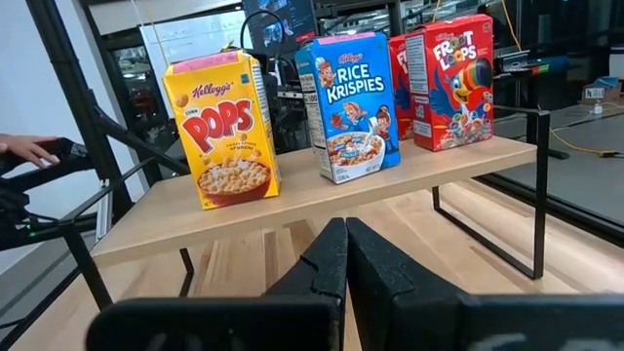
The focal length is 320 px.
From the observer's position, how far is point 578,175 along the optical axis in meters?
2.313

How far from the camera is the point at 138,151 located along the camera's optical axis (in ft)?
2.350

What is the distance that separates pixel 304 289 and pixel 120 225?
295 mm

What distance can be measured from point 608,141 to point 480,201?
328.1cm

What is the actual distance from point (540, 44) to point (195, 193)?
4412mm

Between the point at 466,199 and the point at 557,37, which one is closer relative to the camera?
the point at 466,199

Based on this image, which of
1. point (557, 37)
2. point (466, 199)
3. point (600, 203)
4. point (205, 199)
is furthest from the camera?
point (557, 37)

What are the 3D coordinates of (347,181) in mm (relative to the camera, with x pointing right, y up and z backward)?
(26, -5, -294)

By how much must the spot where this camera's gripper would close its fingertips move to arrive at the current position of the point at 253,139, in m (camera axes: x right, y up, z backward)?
(-0.066, 0.050, -0.163)

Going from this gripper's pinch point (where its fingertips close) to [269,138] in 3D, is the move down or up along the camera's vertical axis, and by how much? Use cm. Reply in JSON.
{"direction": "up", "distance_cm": 5.2}

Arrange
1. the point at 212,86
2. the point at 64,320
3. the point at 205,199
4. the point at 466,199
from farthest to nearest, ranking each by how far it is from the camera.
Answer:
the point at 466,199, the point at 64,320, the point at 205,199, the point at 212,86

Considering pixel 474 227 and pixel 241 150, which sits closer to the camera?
pixel 241 150

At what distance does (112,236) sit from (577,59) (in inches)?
196.95

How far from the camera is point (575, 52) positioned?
3705 millimetres

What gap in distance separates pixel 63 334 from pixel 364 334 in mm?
473

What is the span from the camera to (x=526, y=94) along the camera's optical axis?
2.991m

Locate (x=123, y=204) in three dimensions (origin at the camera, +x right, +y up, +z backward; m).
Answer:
(-0.446, -0.064, -0.718)

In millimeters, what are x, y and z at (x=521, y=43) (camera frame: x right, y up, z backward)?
(2241, 1472, -3485)

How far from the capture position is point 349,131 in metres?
0.283

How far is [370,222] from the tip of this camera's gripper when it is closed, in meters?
0.421

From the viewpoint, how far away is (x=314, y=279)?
0.064m

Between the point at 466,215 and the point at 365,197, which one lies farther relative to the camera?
the point at 466,215

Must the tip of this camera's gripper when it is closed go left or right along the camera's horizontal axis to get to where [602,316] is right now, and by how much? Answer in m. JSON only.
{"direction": "right", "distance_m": 0.021}

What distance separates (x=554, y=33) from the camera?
3.540 meters

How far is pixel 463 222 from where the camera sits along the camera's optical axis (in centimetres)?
46.9

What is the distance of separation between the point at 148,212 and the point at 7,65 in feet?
9.672

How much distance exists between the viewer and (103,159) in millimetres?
681
